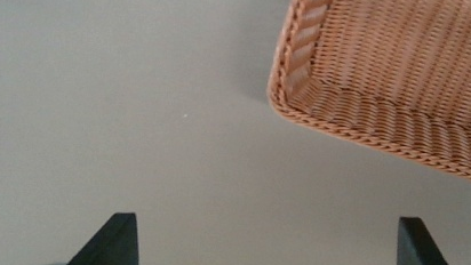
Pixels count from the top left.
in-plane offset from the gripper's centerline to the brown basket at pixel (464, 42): 192 millimeters to the right, then 68 millimeters up.
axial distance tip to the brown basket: 322 millimeters.
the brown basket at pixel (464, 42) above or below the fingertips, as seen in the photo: Above.
